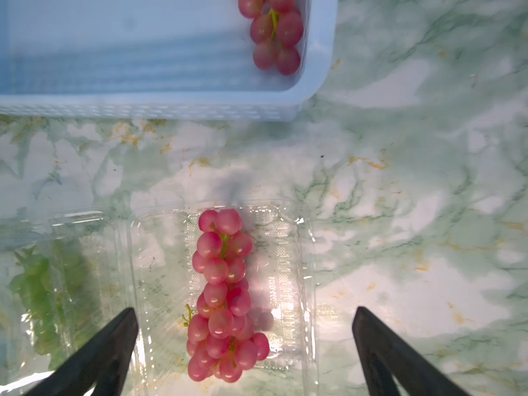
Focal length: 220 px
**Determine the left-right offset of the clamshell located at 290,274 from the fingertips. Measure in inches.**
right by 1.7 in

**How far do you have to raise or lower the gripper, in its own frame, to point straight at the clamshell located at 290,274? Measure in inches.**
down by 2.2 in

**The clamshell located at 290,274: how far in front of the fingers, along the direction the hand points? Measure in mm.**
approximately 79 mm

